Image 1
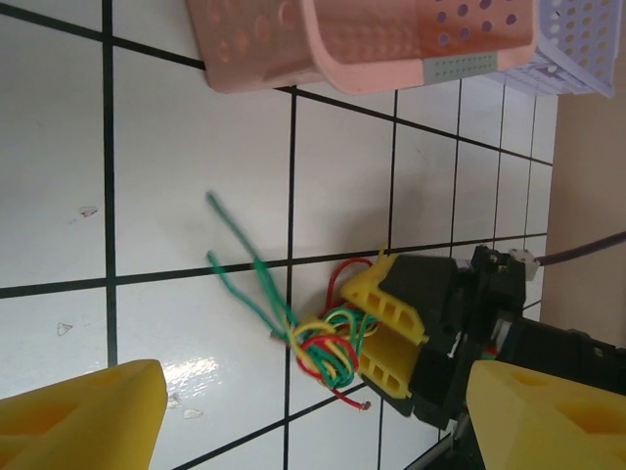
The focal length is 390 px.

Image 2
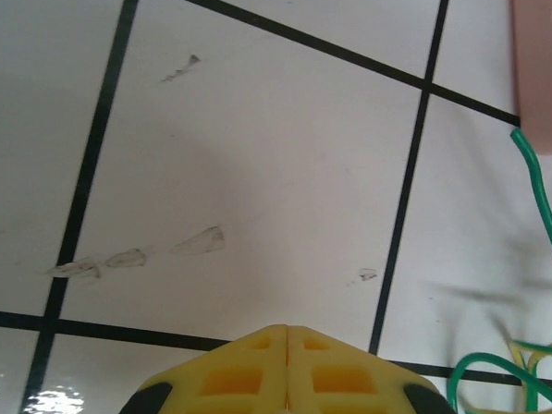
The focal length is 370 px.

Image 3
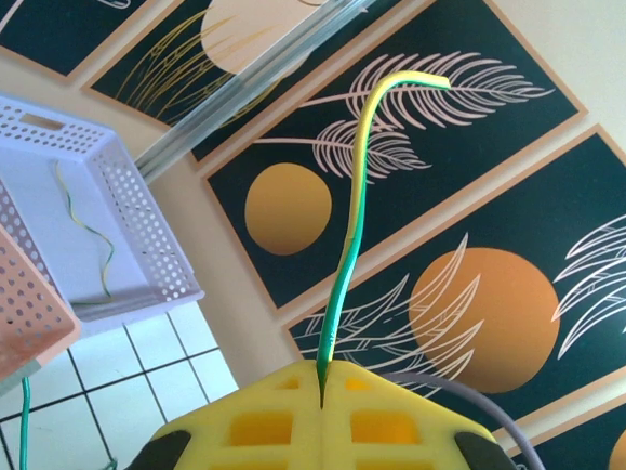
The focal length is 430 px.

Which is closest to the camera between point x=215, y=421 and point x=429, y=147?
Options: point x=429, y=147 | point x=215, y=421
point x=215, y=421
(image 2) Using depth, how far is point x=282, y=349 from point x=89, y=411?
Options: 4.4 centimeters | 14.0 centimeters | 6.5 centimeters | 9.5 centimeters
6.5 centimeters
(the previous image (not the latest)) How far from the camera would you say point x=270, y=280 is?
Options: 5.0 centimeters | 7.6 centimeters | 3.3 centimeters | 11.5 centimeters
11.5 centimeters
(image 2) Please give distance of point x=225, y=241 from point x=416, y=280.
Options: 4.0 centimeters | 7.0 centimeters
7.0 centimeters
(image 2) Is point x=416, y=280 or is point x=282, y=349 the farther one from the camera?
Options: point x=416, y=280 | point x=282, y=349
point x=416, y=280
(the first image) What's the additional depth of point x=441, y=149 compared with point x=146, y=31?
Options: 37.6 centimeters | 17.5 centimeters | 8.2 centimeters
17.5 centimeters
